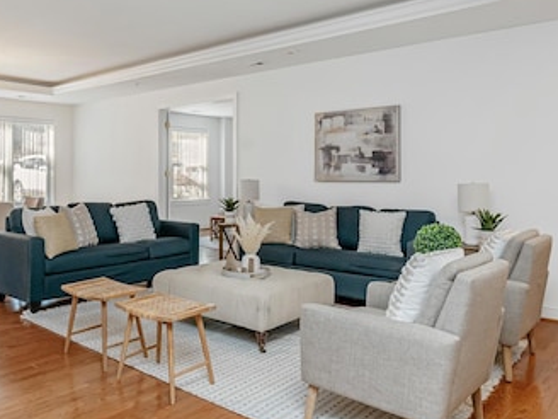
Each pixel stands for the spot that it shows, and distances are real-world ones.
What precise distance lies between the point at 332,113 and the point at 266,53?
0.99 m

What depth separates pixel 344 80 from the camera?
5733 mm

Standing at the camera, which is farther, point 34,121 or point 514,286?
point 34,121

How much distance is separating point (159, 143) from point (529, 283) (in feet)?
19.1

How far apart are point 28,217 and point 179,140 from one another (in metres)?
5.51

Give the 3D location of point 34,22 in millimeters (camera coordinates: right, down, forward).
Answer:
(-2316, -1767, 4650)

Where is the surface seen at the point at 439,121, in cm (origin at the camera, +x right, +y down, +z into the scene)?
(154, -86, 513)

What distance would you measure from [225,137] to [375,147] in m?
5.71

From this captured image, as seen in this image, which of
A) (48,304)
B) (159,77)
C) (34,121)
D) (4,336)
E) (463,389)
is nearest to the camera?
(463,389)

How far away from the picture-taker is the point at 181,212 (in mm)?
10072

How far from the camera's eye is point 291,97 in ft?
20.2

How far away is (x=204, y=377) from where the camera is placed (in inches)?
125

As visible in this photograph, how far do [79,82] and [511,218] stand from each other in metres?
6.04

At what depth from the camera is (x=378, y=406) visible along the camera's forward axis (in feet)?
7.63

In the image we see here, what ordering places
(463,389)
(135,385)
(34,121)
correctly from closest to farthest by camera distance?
(463,389) → (135,385) → (34,121)

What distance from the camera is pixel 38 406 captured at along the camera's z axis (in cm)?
272

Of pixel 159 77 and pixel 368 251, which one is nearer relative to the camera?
pixel 368 251

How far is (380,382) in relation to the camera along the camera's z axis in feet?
7.56

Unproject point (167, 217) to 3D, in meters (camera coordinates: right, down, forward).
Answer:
(-1.74, 0.11, 7.97)

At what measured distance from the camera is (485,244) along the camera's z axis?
327cm

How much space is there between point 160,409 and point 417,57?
407 centimetres

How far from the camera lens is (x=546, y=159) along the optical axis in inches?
180

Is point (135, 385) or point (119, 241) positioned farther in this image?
point (119, 241)
